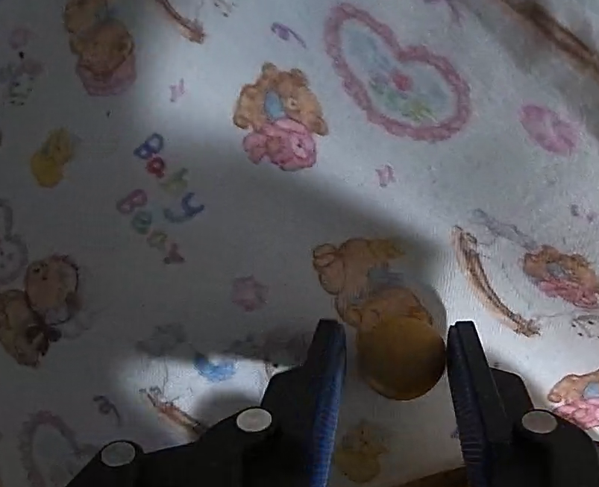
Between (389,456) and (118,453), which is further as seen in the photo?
(389,456)

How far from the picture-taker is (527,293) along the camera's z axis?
11.0 centimetres

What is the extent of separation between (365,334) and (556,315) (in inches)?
2.08

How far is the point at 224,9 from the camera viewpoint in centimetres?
11.0

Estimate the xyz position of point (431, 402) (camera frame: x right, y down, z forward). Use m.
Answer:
(0.038, 0.049, 0.130)

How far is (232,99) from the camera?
131 millimetres

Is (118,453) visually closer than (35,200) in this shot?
Yes

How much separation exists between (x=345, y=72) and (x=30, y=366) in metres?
0.125

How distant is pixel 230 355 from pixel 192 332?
0.013 meters

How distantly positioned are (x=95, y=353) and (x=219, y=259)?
0.049 meters

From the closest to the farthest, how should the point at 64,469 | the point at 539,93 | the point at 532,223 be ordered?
1. the point at 539,93
2. the point at 532,223
3. the point at 64,469

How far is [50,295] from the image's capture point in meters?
0.127

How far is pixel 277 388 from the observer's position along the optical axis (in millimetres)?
97

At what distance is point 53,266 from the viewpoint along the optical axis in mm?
128

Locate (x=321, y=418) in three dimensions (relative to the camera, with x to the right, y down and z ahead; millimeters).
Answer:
(3, 35, 87)

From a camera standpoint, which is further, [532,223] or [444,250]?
[444,250]

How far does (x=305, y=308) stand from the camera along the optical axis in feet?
0.436

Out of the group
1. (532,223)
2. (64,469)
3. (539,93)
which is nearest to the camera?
(539,93)

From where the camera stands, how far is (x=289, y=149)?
5.09 inches

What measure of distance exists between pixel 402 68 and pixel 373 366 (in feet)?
0.249

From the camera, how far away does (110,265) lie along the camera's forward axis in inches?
5.13

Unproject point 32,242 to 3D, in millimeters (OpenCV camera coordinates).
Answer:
(-86, 1, 129)

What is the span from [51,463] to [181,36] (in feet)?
0.454
